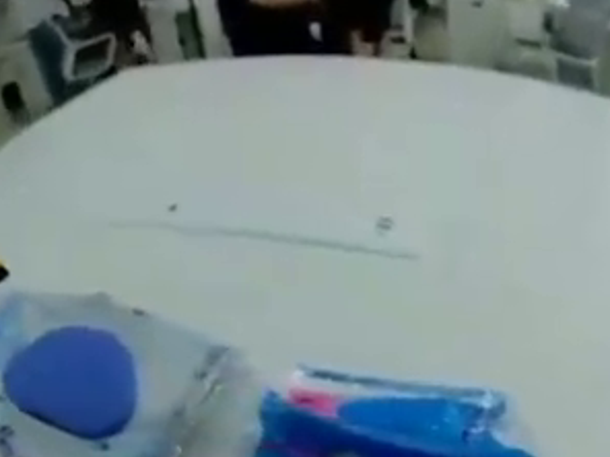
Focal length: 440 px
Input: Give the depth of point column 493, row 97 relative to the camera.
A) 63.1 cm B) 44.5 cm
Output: A
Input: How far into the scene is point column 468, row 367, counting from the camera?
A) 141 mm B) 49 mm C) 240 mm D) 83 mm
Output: C
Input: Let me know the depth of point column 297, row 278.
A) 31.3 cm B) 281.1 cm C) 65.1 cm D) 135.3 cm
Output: A
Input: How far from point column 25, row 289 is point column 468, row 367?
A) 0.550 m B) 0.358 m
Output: B
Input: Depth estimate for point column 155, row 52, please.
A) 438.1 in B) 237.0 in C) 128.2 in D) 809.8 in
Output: C
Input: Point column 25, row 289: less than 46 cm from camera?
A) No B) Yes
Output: B
